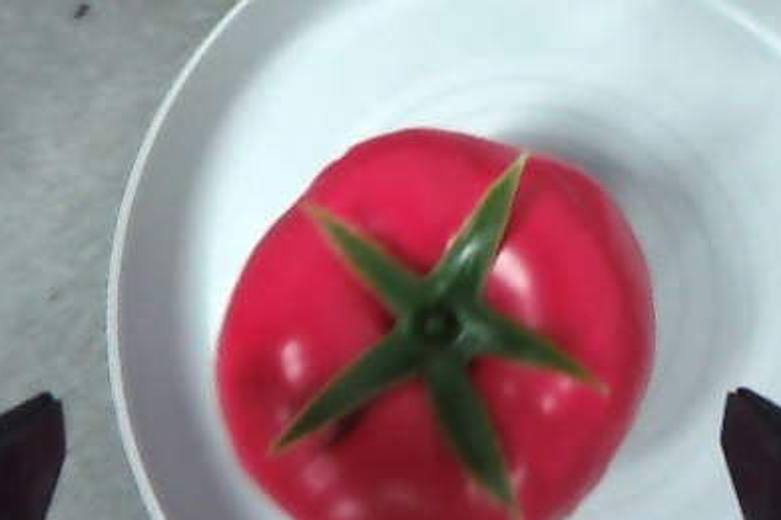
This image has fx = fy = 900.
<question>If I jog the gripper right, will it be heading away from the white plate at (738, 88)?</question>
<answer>nope</answer>
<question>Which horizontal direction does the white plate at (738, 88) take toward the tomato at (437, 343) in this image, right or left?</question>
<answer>left</answer>
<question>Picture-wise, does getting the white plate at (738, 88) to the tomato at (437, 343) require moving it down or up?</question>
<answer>down</answer>
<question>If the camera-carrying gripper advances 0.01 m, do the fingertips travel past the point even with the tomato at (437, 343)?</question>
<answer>nope</answer>
